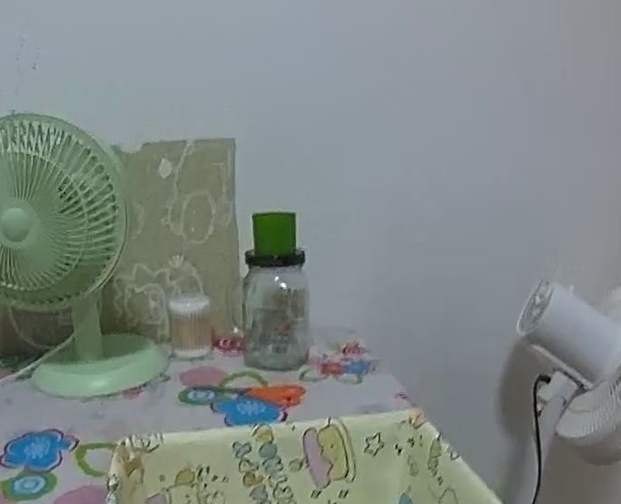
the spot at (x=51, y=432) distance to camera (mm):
504
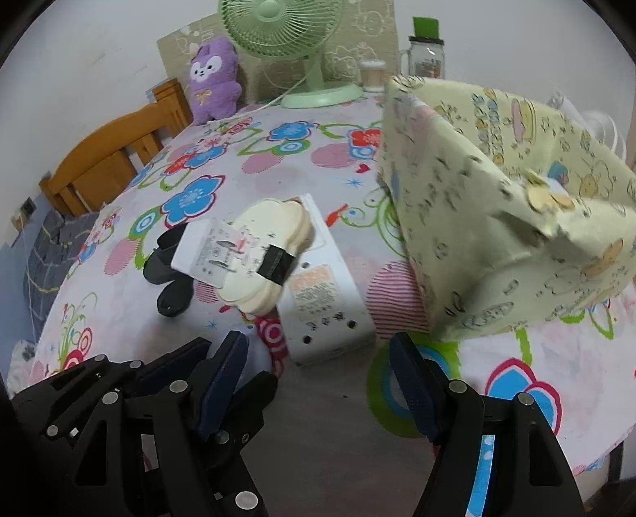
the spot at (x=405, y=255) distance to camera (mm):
164
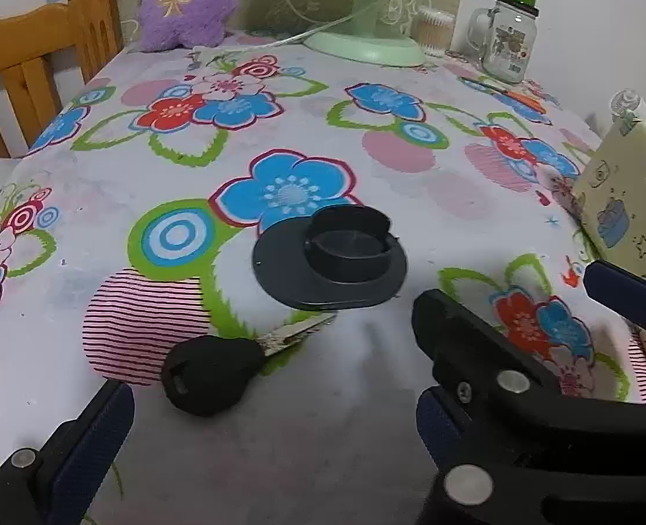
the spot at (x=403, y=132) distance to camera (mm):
269
